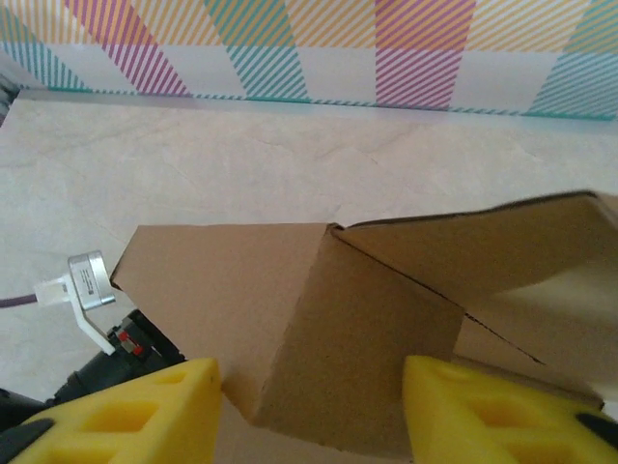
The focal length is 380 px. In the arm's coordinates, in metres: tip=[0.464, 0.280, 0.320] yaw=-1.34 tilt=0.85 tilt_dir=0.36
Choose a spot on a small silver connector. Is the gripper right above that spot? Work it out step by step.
Small silver connector: pixel (87, 280)
Where the gripper would land: (310, 376)
Gap right in the picture ≈ -0.190 m
Gap up in the picture ≈ 0.070 m
Picture right, in the arm's axes = (cos(yaw), sin(yaw)) = (cos(-1.34), sin(-1.34)) = (0.229, -0.973)
Picture up, in the arm's axes = (-sin(yaw), cos(yaw)) = (0.973, 0.229)
Move = gap right × picture right + gap up × picture up = -0.190 × (0.229, -0.973) + 0.070 × (0.973, 0.229) = (0.025, 0.201) m
New position = tip + move = (0.464, 0.280) + (0.025, 0.201) = (0.489, 0.481) m
Distance to move = √(0.025² + 0.201²) = 0.203 m
Lined up (within 0.02 m)? 0.203 ≥ 0.02, so no
